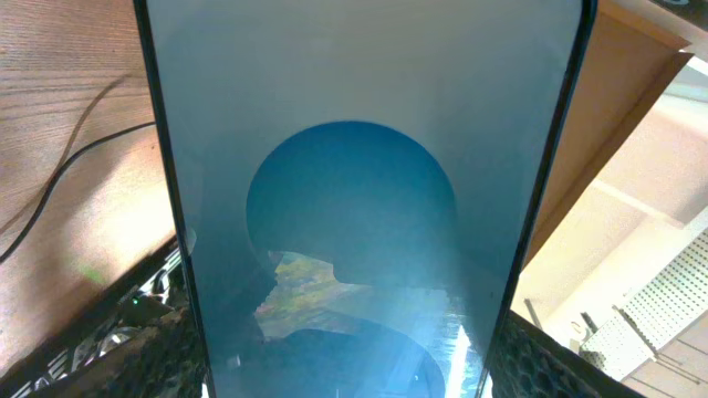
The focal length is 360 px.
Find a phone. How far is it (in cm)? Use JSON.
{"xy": [360, 115], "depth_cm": 7.1}
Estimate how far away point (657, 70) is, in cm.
79.5
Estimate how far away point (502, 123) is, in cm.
7.1
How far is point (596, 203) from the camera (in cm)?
272.0
